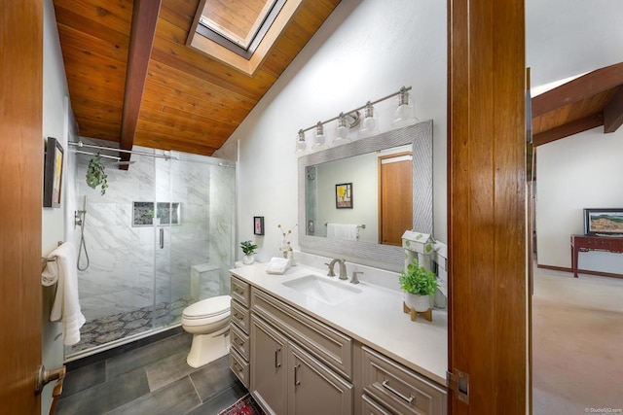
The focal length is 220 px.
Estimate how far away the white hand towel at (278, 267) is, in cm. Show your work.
Edges: (266, 266), (290, 266)
True span ≈ 18.6 cm
Apparent span = 290 - 266 = 24 px
Distance = focal length × true span / apparent span = 220 × 18.6 / 24 = 170.5 cm
